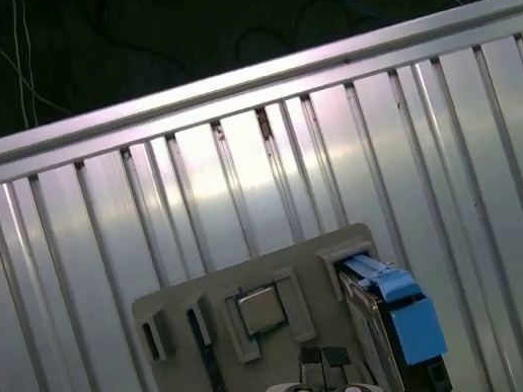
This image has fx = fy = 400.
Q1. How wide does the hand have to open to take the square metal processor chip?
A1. 33 millimeters

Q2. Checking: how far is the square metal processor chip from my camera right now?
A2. 324 millimeters

